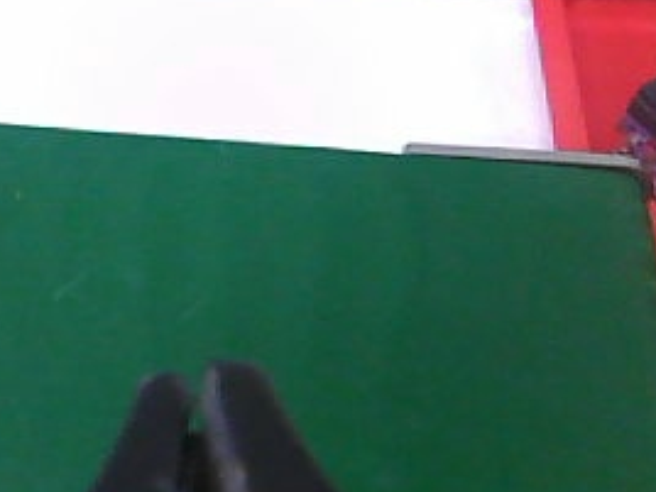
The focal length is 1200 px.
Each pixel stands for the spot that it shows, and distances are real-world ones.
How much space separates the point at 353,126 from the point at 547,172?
12.2 cm

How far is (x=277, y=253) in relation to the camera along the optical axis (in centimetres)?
36.6

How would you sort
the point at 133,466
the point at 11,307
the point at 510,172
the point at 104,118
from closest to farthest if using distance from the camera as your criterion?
the point at 133,466 → the point at 11,307 → the point at 510,172 → the point at 104,118

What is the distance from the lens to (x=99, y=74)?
50.4cm

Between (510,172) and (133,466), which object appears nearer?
(133,466)

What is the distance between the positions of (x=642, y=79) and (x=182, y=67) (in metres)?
0.196

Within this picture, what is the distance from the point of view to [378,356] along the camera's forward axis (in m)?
0.349

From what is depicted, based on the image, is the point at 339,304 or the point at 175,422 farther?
the point at 339,304

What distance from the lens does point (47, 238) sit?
361 millimetres

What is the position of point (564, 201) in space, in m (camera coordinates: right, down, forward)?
(0.073, -0.014, 0.390)

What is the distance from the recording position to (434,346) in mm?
352

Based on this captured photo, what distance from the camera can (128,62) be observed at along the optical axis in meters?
0.511

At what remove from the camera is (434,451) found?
332mm

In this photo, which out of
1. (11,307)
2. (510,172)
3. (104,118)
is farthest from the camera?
(104,118)

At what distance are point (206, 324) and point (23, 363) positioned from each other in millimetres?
53

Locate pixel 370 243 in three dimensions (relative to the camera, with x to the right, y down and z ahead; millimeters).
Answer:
(13, -1, 372)

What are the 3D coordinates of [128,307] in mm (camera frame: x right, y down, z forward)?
(-58, 18, 349)

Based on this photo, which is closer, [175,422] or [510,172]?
[175,422]

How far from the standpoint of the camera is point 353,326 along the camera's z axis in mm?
353

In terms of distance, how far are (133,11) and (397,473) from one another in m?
0.282

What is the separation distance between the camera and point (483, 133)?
0.504m

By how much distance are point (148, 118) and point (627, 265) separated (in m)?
0.207
